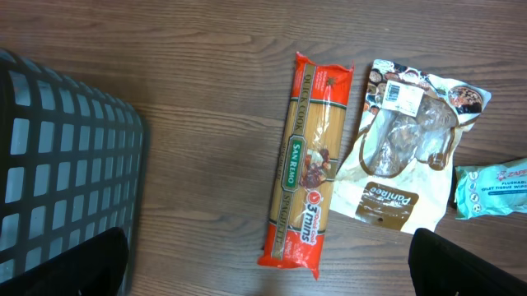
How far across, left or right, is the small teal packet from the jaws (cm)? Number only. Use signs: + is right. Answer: 30.3
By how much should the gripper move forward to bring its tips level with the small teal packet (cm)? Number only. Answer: 22.2
